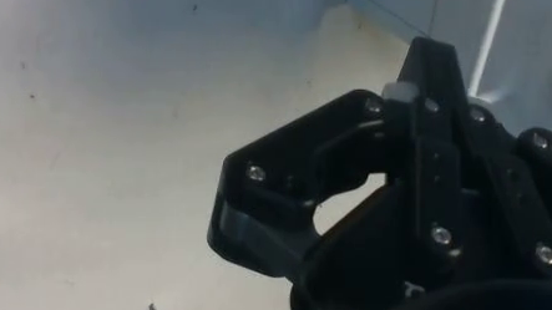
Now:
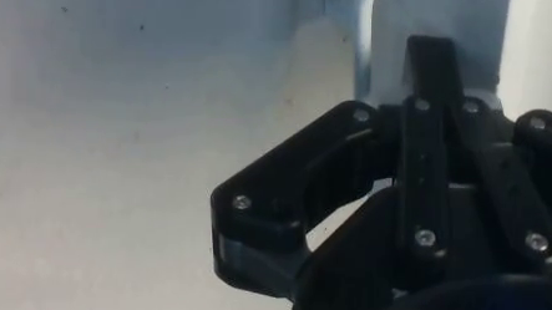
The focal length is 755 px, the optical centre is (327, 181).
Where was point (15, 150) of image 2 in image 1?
[70, 122]
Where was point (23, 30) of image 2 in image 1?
[92, 7]
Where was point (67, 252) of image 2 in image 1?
[101, 223]
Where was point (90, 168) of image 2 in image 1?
[131, 142]
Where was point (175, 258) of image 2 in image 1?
[192, 231]
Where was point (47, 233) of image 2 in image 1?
[86, 204]
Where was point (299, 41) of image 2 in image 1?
[323, 27]
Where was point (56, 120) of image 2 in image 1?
[109, 94]
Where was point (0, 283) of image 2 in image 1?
[38, 252]
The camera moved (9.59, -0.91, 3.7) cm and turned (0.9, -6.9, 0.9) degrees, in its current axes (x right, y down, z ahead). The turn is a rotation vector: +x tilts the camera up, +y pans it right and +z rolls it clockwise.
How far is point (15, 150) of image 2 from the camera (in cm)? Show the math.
Match in image 1: (70, 122)
Lens distortion: small
With the camera's turn undone = (70, 122) rotated by (-0.9, 6.9, -0.9) degrees = (167, 139)
Shift in x = 167 - 15 = 152 px
Pixels from centre = 167 - 327 = -160 px
Depth = (focal length · move right - pixels from centre · move ahead) / shift = (755 · 9.59 - (-160) · 3.7) / 152 = (7240.45 - (-592)) / 152 = 7832.45 / 152 = 51.5 cm
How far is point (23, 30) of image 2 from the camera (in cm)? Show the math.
Match in image 1: (92, 7)
Lens distortion: small
With the camera's turn undone = (92, 7) rotated by (-0.9, 6.9, -0.9) degrees = (187, 27)
Shift in x = 187 - 23 = 164 px
Pixels from centre = 187 - 327 = -140 px
Depth = (focal length · move right - pixels from centre · move ahead) / shift = (755 · 9.59 - (-140) · 3.7) / 164 = (7240.45 - (-518)) / 164 = 7758.45 / 164 = 47.3 cm
